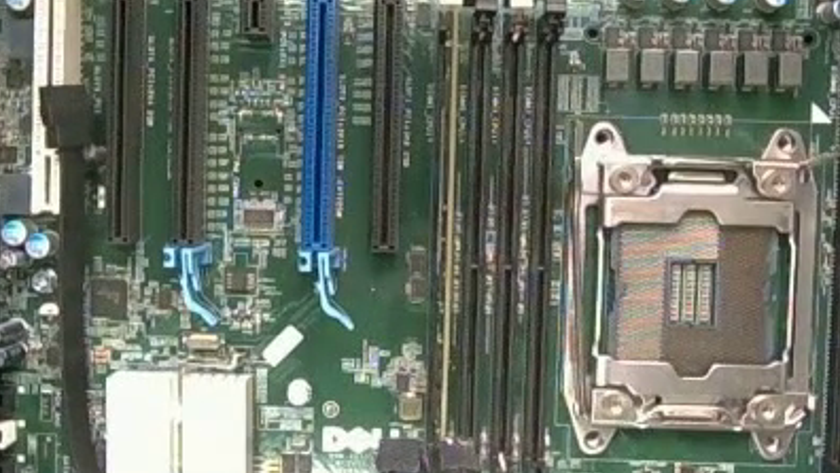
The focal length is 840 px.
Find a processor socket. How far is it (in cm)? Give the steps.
Location: (690, 253)
Edge pixels: (684, 428), (693, 157)
Span in pixels = √((693 − 684)² + (428 − 157)²) = 271 px
Physical span ≈ 8.4 cm
Depth = focal length × physical span ÷ span in pixels = 840 × 8.4 ÷ 271 = 26.0 cm
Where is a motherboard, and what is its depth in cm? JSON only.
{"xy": [467, 115], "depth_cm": 25.9}
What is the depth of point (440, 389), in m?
0.261
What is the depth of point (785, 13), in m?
0.257
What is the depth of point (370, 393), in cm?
26.5
